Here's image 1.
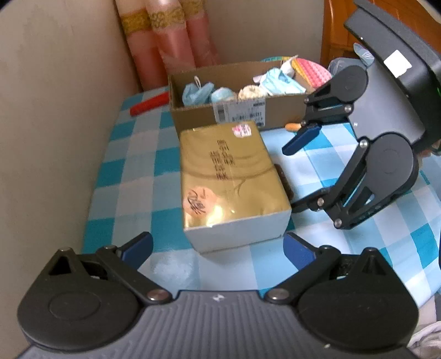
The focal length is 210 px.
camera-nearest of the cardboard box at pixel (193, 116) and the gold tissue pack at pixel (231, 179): the gold tissue pack
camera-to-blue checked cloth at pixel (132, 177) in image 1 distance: 29 cm
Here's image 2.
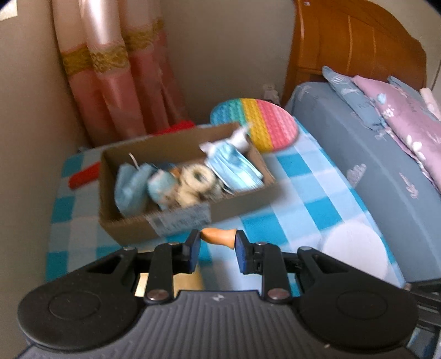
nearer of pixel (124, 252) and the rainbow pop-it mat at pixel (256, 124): pixel (124, 252)
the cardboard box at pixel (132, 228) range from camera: 23 cm
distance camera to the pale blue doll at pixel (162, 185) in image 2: 27 cm
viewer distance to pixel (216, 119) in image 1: 28 cm
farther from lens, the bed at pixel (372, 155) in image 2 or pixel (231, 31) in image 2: pixel (231, 31) in image 2
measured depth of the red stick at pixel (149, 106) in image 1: 40 cm
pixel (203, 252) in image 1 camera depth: 21 cm
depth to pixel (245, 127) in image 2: 29 cm
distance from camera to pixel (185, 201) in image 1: 18 cm
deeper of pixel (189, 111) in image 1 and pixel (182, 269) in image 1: pixel (189, 111) in image 1
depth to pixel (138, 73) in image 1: 54 cm
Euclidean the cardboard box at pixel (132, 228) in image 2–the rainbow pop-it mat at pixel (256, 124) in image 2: 33 cm
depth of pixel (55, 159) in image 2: 33 cm
